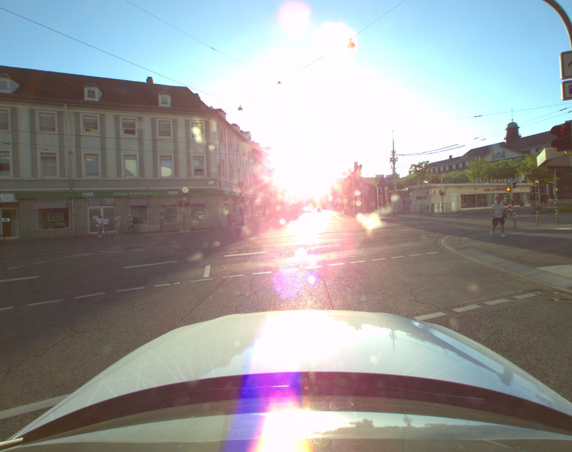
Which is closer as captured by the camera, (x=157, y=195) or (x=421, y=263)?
(x=421, y=263)

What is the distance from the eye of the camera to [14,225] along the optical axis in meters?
24.8

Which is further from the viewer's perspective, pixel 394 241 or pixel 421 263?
pixel 394 241

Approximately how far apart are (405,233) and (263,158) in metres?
38.7

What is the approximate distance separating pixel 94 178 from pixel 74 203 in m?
2.55

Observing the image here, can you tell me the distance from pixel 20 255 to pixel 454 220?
87.3ft

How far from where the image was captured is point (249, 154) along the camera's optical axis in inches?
1589

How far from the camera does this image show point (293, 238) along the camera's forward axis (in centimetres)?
1389

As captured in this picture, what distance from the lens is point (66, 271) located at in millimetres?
8661

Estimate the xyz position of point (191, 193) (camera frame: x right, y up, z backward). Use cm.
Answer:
(-890, 312, -2640)

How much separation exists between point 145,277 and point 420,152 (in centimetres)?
3116

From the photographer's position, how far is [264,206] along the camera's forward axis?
51.7 metres

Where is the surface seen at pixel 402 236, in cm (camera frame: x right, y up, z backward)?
(566, -48, -1283)

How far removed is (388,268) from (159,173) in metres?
24.8

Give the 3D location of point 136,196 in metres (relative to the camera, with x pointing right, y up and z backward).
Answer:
(-13.35, 2.69, -25.46)

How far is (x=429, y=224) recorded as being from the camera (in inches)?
716

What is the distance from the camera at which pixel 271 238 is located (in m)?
14.3

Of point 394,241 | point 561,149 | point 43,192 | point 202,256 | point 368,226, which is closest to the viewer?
point 561,149

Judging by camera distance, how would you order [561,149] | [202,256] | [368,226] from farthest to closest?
[368,226]
[202,256]
[561,149]

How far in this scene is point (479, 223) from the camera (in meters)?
17.8

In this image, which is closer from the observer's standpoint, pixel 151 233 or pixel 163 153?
pixel 151 233

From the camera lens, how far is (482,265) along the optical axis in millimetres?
6500

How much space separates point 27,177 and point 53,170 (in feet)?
5.63
